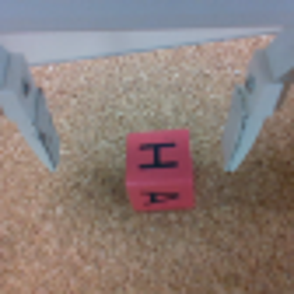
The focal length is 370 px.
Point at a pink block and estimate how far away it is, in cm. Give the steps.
Pixel: (159, 166)
Endpoints: (161, 131), (161, 208)
Apparent size = 208 − 131 = 77 px
Actual size ≈ 4.3 cm
Depth = focal length × actual size / apparent size = 370 × 4.3 / 77 = 20.7 cm
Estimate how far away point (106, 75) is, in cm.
28.6
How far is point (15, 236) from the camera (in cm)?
21.9
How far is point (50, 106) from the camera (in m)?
0.274
